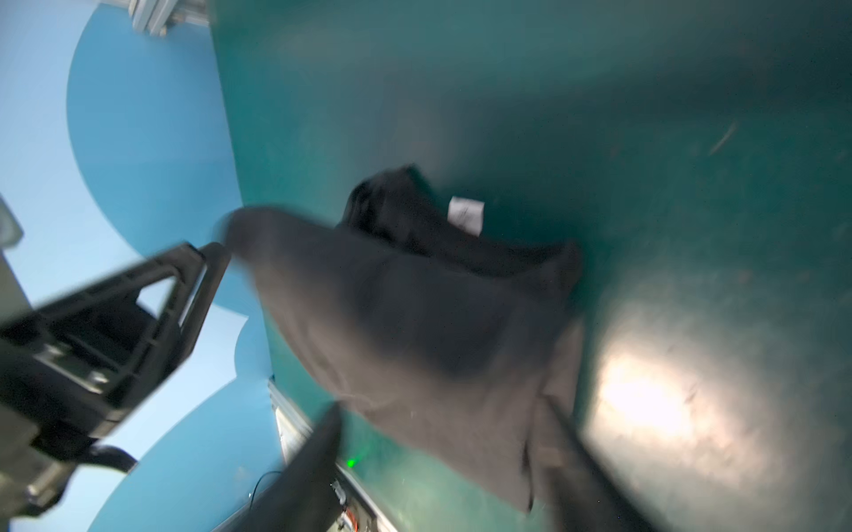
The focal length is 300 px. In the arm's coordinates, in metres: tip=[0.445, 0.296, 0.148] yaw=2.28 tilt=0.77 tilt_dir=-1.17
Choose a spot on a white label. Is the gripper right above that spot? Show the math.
White label: pixel (466, 209)
Where the gripper would land: (563, 297)
Offset right in the image ≈ -0.077 m
Offset up in the image ≈ 0.044 m
Image right, in the arm's axes = (cos(yaw), sin(yaw)) = (cos(2.28), sin(2.28)) = (-0.651, 0.759)
Image up, in the arm's axes = (-sin(yaw), cos(yaw)) = (-0.759, -0.651)
Move = offset right × image right + offset up × image up = -0.077 × (-0.651, 0.759) + 0.044 × (-0.759, -0.651) = (0.017, -0.087) m
Goal = tip + move = (0.445, 0.296) + (0.017, -0.087) = (0.462, 0.209) m
Length of the move = √(0.017² + (-0.087)²) = 0.089 m
Lined up (within 0.02 m)? 0.089 ≥ 0.02, so no
